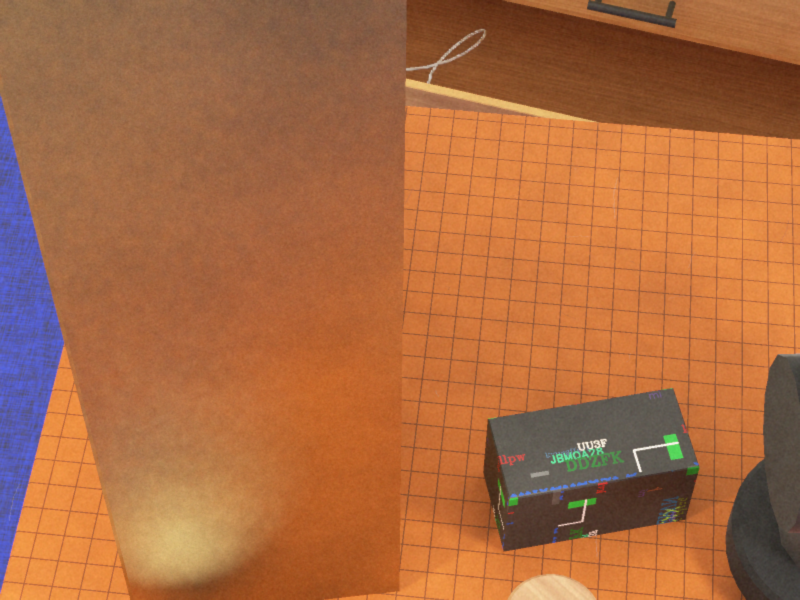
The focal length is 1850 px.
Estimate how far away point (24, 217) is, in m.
2.45
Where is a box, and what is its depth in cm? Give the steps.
Pixel: (589, 469)
Opposite edges: (487, 486), (693, 450)
Apparent size = sqrt((693 - 487)^2 + (486 - 450)^2) = 209 px
Actual size ≈ 14.2 cm
Distance from the camera = focal length * actual size / apparent size = 1850 * 14.2 / 209 = 125.7 cm
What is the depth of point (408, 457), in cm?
129.9
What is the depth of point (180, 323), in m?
0.95
